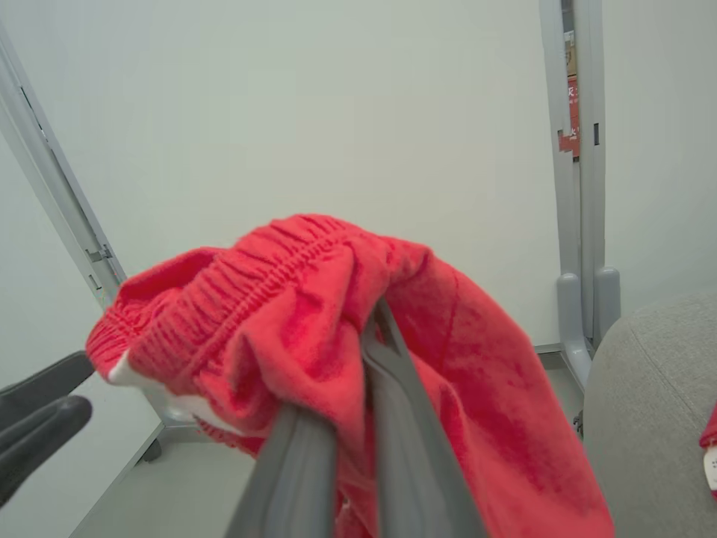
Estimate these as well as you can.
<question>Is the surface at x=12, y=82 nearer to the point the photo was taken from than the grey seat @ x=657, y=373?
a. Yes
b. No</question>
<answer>b</answer>
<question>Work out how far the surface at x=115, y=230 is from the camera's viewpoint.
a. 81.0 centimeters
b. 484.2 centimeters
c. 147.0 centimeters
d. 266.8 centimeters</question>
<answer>a</answer>
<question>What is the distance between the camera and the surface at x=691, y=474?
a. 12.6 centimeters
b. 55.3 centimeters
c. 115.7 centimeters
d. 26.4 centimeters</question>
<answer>d</answer>
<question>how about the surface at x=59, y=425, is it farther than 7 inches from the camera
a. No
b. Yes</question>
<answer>a</answer>
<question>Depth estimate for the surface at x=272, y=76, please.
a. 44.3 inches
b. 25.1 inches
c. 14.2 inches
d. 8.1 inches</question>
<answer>b</answer>
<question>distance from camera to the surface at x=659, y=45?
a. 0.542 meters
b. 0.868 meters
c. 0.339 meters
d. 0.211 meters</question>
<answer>a</answer>
